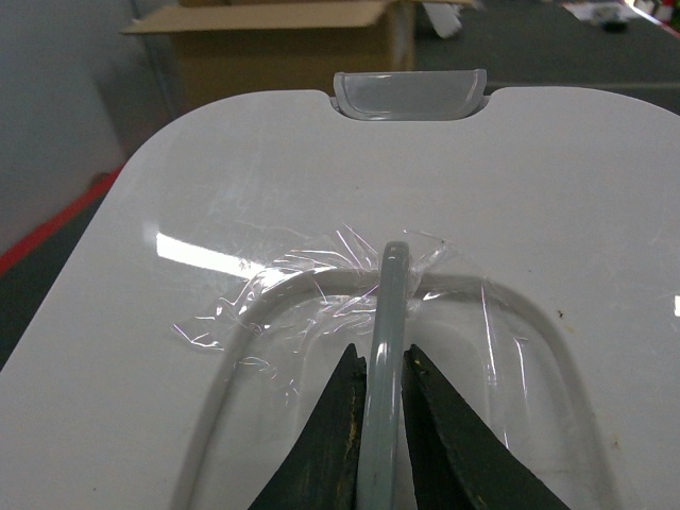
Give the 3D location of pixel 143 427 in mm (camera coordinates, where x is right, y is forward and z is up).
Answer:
(-52, 110, -42)

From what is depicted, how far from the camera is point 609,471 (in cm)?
9.4

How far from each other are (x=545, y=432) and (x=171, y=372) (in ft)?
0.323

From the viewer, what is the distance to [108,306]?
0.135m

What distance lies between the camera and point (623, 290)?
0.124m

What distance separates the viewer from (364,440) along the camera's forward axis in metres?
0.073

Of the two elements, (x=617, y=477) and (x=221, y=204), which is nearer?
(x=617, y=477)

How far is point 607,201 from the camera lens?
148 mm

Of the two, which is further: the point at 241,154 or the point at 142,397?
the point at 241,154

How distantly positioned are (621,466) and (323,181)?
4.98 inches

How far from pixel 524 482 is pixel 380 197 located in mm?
111

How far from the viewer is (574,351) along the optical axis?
0.113 meters

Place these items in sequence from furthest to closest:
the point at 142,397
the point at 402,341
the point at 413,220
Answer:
the point at 413,220 > the point at 142,397 > the point at 402,341

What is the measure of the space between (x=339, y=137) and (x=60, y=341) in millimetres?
126

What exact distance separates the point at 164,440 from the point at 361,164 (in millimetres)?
116

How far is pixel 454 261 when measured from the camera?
135 mm

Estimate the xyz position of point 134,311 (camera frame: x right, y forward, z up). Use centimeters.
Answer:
(-6.6, 13.3, -1.5)

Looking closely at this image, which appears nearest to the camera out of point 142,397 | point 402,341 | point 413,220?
point 402,341

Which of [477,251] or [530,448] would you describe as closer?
[530,448]

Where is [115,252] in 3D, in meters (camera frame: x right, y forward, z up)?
(-0.081, 0.150, 0.004)

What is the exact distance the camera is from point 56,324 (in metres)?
0.134

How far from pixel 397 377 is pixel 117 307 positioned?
0.317 feet

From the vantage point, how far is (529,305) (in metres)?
0.123
